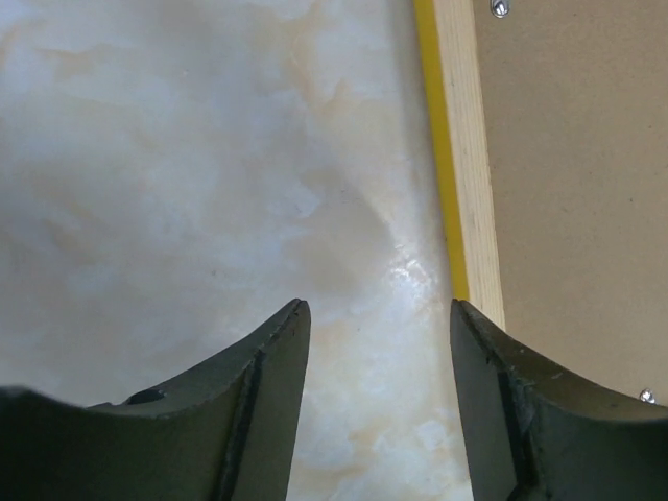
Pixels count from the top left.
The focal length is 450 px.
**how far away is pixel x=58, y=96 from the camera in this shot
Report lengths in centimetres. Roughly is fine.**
17 cm

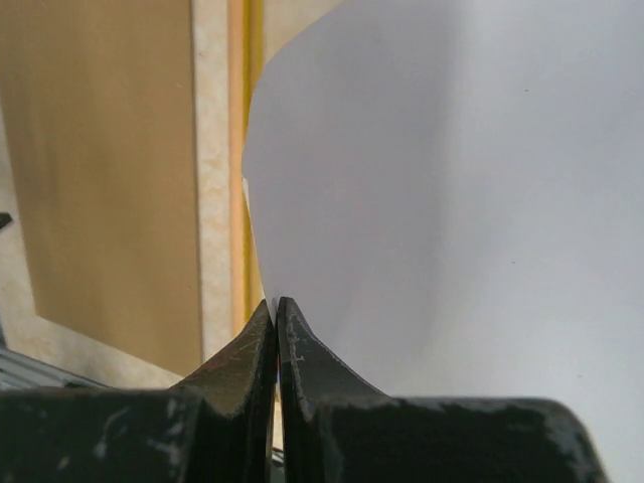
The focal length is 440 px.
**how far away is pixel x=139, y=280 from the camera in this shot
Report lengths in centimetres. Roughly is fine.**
48 cm

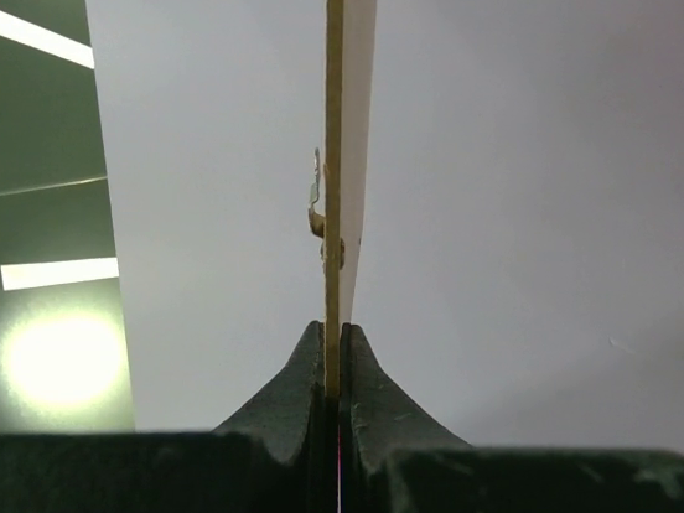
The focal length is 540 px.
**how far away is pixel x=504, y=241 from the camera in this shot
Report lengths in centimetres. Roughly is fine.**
66 cm

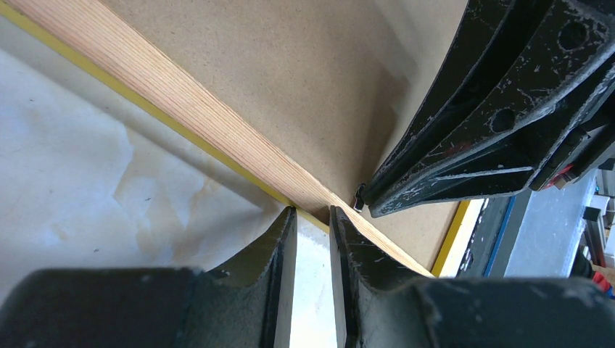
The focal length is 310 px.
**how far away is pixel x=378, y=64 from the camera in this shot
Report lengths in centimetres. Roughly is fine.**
17 cm

